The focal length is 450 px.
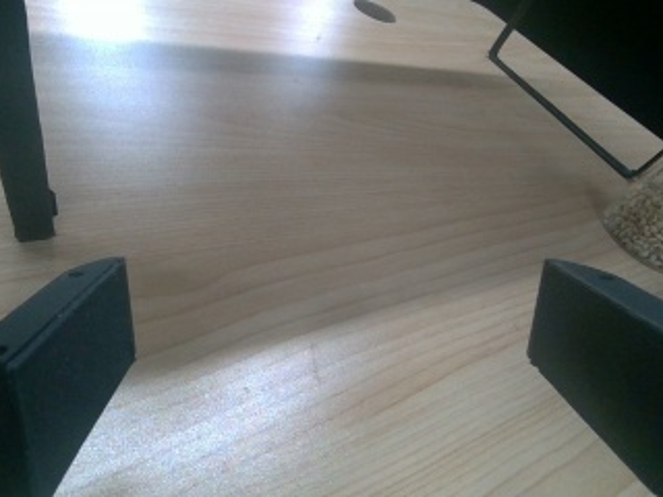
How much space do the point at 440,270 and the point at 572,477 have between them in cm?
9.1

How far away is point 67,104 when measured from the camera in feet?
0.65

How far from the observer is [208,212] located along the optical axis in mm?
185

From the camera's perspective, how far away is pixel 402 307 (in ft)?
0.61

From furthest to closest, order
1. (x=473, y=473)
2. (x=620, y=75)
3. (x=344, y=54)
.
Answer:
(x=620, y=75), (x=344, y=54), (x=473, y=473)

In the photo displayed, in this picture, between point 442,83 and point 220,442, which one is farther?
point 442,83

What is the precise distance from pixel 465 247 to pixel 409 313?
6.1 centimetres

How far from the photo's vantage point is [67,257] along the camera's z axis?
0.15m

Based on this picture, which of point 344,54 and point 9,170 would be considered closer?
point 9,170

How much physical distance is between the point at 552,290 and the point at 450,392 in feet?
0.28

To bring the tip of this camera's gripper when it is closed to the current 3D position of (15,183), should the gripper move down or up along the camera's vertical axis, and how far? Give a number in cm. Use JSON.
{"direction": "up", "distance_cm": 2.7}

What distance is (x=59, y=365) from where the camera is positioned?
6.6 centimetres

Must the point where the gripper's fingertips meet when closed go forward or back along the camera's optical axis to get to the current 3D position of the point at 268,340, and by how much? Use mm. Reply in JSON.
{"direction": "forward", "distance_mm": 41}

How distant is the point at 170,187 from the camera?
7.37 inches

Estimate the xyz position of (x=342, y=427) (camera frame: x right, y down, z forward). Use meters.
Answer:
(0.003, 0.057, 0.144)

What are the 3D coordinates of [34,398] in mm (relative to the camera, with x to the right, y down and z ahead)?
(-42, 21, 60)

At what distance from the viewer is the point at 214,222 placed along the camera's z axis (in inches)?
7.17

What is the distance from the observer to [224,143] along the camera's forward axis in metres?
0.22

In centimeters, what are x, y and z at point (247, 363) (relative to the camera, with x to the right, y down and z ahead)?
(-2.8, 3.8, 14.6)

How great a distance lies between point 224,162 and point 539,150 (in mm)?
240

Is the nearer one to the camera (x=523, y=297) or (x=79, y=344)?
(x=79, y=344)

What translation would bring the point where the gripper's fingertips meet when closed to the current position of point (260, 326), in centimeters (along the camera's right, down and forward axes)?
(-2.5, 2.0, 4.4)

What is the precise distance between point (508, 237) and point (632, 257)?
88 mm

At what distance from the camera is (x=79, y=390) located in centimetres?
7.2

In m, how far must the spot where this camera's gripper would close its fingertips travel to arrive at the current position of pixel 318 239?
0.08

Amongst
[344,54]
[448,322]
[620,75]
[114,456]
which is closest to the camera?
[114,456]
